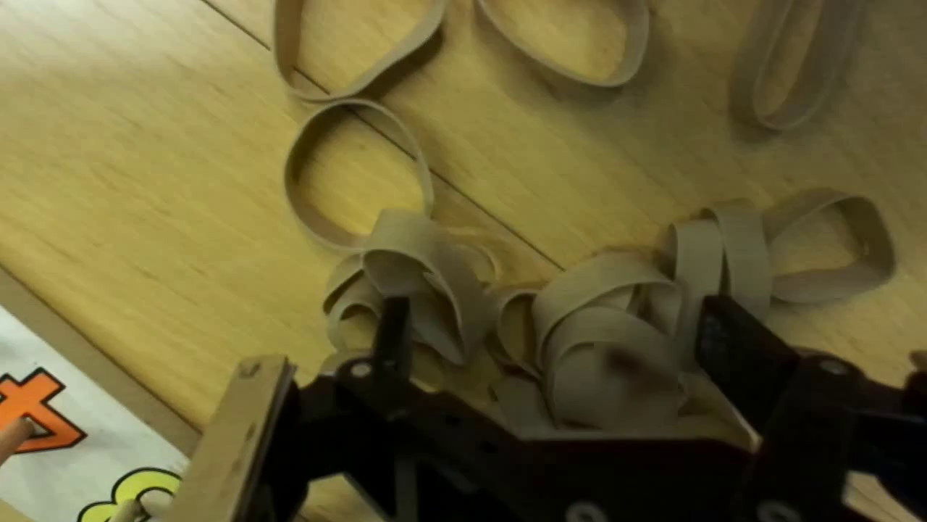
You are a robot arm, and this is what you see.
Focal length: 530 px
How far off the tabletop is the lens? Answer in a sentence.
The lens's height over the tabletop is 15.3 cm.
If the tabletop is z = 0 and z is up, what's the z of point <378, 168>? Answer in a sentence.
Relative to the tabletop, the height of point <378, 168> is 0.0 cm.
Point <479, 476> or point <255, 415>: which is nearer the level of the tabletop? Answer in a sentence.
The one that's lower is point <255, 415>.
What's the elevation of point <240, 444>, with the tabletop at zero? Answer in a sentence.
Relative to the tabletop, the height of point <240, 444> is 7.7 cm.
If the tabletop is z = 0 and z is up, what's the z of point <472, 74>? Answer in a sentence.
Measured up from the tabletop, point <472, 74> is at 0.0 cm.
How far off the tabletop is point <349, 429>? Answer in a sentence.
Relative to the tabletop, the height of point <349, 429> is 6.1 cm.
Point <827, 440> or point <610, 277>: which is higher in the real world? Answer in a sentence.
The one that's higher is point <827, 440>.
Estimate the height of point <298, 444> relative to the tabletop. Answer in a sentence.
Relative to the tabletop, the height of point <298, 444> is 6.5 cm.
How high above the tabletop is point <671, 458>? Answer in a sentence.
Point <671, 458> is 8.6 cm above the tabletop.
